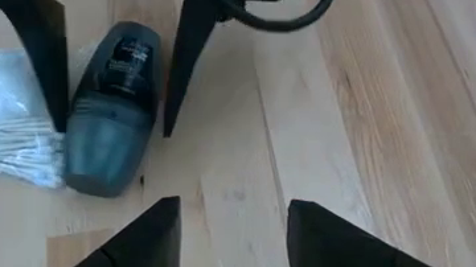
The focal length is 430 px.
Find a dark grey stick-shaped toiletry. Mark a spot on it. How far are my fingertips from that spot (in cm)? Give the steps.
Where the fingertips would meet: pixel (235, 213), depth ≈ 10.9 cm
Dark grey stick-shaped toiletry: pixel (109, 116), depth ≈ 21.7 cm
Forward = object depth − fingertip depth = 21.7 − 10.9 = 10.8 cm
Right of the fingertips ≈ -5.3 cm
Down from the fingertips ≈ -3.0 cm
Straight-line distance = √(forward² + right² + down²) = √(10.8² + (-5.3)² + (-3.0)²) = 12.4 cm
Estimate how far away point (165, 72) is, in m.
0.274
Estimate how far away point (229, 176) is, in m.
0.243
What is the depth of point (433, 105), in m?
0.251
